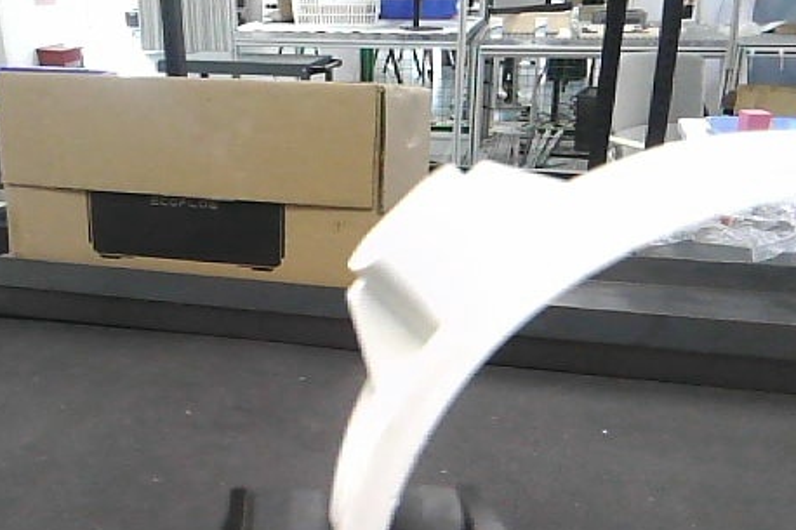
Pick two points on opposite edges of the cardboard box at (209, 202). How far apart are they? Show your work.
Actual span ~ 21.5 cm
Edge pixels: (207, 272), (213, 80)
Apparent span = sqrt((213 - 207)**2 + (272 - 80)**2) = 192 px
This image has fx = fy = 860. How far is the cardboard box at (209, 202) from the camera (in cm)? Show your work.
Depth = focal length * actual span / apparent span = 860 * 21.5 / 192 = 96.3 cm
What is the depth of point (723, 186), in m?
0.09
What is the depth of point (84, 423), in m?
0.83
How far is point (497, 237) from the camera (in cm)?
9.7
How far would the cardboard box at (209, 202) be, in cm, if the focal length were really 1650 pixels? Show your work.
Depth = focal length * actual span / apparent span = 1650 * 21.5 / 192 = 184.8 cm
